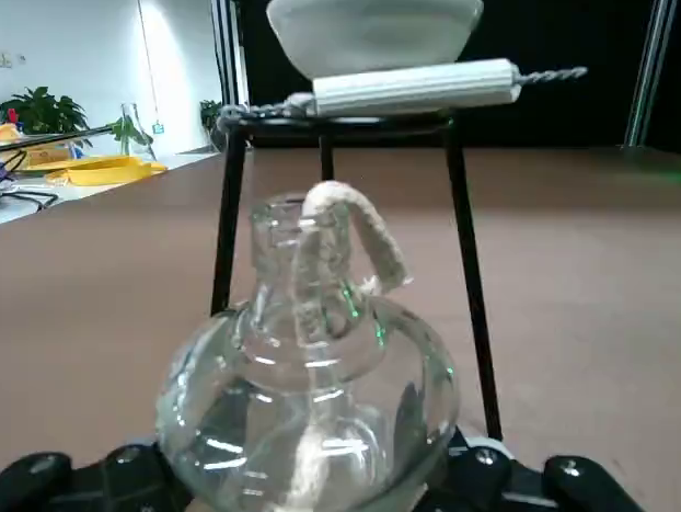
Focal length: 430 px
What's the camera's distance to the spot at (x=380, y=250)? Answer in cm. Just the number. 12.1
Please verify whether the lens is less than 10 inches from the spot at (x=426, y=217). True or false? False
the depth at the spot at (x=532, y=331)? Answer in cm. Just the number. 25.3
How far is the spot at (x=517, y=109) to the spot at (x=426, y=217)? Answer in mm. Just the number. 878
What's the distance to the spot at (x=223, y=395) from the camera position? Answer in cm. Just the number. 10.8
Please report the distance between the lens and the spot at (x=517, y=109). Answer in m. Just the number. 1.198
